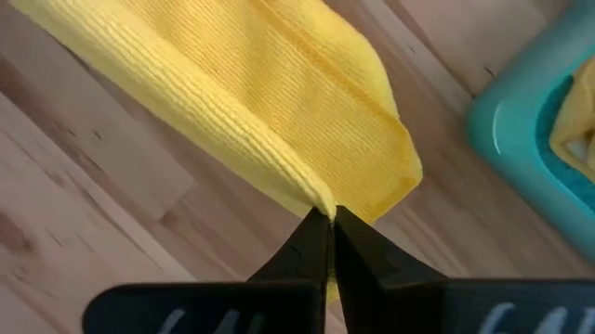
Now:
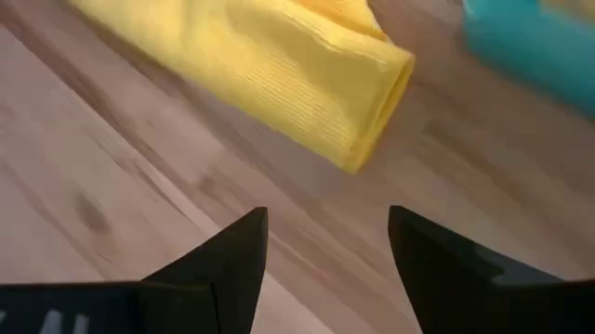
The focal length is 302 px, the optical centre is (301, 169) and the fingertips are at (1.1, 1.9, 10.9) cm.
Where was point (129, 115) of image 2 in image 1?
[68, 121]
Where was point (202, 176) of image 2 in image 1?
[164, 210]
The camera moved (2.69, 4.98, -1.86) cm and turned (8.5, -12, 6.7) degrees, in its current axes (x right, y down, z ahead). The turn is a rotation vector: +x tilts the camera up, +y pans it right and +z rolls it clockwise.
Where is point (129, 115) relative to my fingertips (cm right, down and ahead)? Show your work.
Same point in image 1: (68, 121)
Lens distortion: small
Corrected for the turn = (68, 121) rotated by (-8.5, 12, -6.7) degrees = (156, 190)
Parallax in y = 190 - 115 = 75 px
Pixels from centre = 190 - 169 = 21 px
Depth = (focal length * move down - pixels from centre * move ahead) / parallax = (302 * 4.98 - 21 * (-1.86)) / 75 = (1503.96 - (-39.06)) / 75 = 1543.02 / 75 = 20.6 cm
Right of the camera = (x - centre x) * depth / focal length = (129 - 301) * 20.6 / 302 = -11.7 cm
Down from the camera = (y - centre y) * depth / focal length = (115 - 169) * 20.6 / 302 = -3.7 cm
Offset = (right, down, depth) - fingertips = (-11.7, -3.7, 20.6) - (1.1, 1.9, 10.9) = (-12.8, -5.6, 9.7) cm
Between the fingers? no
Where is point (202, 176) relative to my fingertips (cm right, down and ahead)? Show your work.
Same point in image 1: (164, 210)
Lens distortion: small
Corrected for the turn = (164, 210) rotated by (-8.5, 12, -6.7) degrees = (239, 264)
Parallax in y = 264 - 176 = 88 px
Pixels from centre = 264 - 169 = 95 px
Depth = (focal length * move down - pixels from centre * move ahead) / parallax = (302 * 4.98 - 95 * (-1.86)) / 88 = (1503.96 - (-176.7)) / 88 = 1680.66 / 88 = 19.1 cm
Right of the camera = (x - centre x) * depth / focal length = (202 - 301) * 19.1 / 302 = -6.3 cm
Down from the camera = (y - centre y) * depth / focal length = (176 - 169) * 19.1 / 302 = 0.4 cm
Offset = (right, down, depth) - fingertips = (-6.3, 0.4, 19.1) - (1.1, 1.9, 10.9) = (-7.4, -1.5, 8.2) cm
Between the fingers? no
